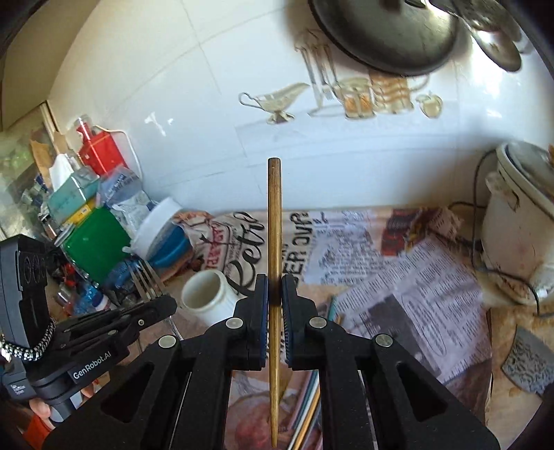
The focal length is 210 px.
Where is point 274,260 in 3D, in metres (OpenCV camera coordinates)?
(0.002, 0.018, 0.118)

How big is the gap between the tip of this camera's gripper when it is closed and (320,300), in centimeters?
25.6

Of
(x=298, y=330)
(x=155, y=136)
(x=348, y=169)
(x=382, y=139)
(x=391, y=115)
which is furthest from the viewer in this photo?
(x=155, y=136)

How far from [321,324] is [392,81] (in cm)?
36.9

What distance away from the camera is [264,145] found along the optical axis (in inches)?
16.11

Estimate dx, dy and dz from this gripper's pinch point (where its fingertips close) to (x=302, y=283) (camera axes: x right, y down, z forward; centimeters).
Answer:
(5.9, 6.7, 26.5)

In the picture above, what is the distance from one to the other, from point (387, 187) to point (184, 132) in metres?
0.46

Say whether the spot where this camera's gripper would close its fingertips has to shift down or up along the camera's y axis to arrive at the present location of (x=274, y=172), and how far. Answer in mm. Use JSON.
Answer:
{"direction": "up", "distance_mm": 69}

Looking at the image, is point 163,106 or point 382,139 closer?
point 382,139

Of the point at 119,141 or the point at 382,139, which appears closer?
the point at 382,139

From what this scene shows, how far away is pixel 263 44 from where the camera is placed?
26.2 cm

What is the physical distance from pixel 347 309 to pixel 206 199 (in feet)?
1.45

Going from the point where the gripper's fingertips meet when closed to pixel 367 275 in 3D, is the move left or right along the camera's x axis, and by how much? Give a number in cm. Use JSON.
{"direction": "right", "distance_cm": 17.6}

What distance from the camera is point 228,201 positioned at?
54.5 cm

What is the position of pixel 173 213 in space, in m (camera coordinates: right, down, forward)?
(-0.243, -0.039, 0.495)

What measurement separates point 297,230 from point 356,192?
16.6cm

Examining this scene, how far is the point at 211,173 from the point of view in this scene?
498 mm

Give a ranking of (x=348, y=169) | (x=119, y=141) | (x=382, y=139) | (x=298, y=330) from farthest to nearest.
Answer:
(x=119, y=141)
(x=348, y=169)
(x=382, y=139)
(x=298, y=330)

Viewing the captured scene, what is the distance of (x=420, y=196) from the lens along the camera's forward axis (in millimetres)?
363

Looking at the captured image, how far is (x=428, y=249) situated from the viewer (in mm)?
341

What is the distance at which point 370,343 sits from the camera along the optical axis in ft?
0.21

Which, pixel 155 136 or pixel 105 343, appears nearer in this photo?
pixel 105 343

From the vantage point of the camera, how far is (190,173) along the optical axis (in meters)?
0.52

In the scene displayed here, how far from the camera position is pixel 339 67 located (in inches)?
10.24

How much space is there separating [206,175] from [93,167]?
1.307 ft

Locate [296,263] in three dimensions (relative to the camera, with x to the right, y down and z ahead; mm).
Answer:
(52, 71, 436)

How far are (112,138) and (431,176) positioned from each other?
852 millimetres
